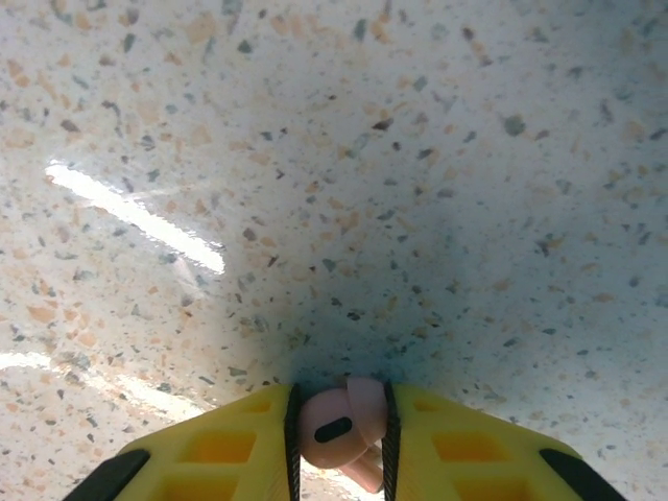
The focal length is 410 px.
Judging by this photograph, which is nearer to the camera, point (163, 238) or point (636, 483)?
point (163, 238)

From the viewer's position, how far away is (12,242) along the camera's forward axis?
0.263ft

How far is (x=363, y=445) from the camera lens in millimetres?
83

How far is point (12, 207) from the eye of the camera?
7.7cm

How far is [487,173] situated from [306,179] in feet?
0.11

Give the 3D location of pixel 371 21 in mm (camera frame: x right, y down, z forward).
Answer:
(6, -37, 65)

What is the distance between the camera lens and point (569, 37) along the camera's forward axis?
0.07m

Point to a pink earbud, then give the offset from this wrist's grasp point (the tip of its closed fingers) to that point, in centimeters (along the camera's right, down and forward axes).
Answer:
[335, 430], offset (-0.1, 0.1, -1.1)

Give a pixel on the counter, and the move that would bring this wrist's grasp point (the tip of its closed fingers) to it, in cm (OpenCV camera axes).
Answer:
[418, 157], offset (1.3, -5.2, -2.0)

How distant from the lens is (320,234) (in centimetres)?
7.9

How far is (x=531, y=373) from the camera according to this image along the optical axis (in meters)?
0.09

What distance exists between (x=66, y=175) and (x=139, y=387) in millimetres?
49

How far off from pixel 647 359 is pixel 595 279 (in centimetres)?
2.5

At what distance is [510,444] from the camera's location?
0.06 meters

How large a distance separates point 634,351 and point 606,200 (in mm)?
36

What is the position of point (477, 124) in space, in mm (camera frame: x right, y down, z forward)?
(25, -23, 71)

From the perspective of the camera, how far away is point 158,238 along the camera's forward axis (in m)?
0.08

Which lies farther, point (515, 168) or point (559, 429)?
point (559, 429)
